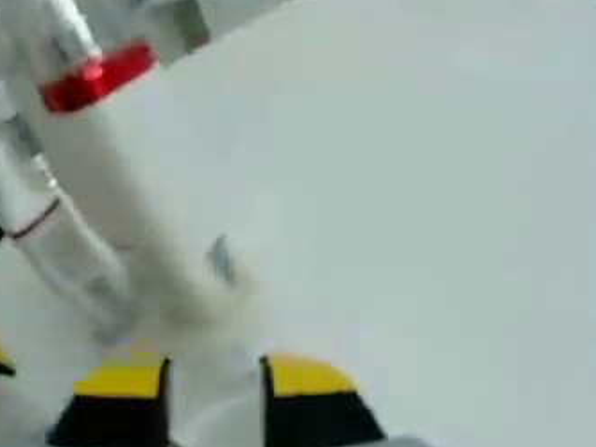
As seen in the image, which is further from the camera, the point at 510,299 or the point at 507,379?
the point at 510,299

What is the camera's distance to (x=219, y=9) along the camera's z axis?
96.08 inches

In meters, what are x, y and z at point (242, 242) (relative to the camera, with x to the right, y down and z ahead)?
(-0.032, 0.011, 0.217)

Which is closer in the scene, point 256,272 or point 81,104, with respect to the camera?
point 81,104

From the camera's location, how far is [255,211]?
0.774ft

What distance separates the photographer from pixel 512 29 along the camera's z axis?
1.296 feet

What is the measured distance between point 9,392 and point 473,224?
0.904 feet

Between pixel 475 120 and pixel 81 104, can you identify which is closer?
pixel 81 104

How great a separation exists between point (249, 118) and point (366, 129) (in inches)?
4.72

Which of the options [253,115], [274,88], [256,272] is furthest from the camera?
[274,88]

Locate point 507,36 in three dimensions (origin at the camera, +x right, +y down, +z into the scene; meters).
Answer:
(0.278, -0.220, 0.376)

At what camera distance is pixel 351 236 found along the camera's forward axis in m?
0.20

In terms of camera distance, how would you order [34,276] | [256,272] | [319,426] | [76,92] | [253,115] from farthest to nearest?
[253,115] → [34,276] → [256,272] → [76,92] → [319,426]

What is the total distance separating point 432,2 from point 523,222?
1.808ft

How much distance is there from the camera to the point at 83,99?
0.321 feet

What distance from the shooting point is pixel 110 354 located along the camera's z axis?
0.17 meters

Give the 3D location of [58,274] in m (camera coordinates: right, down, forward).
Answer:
(-0.102, 0.024, 0.137)

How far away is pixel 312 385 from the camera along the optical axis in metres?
0.09

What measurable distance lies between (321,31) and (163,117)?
49.6cm

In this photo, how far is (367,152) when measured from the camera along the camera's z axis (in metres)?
0.26

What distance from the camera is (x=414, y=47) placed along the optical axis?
15.60 inches

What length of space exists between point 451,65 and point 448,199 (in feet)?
0.70

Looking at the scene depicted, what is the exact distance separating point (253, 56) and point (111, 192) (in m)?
0.45
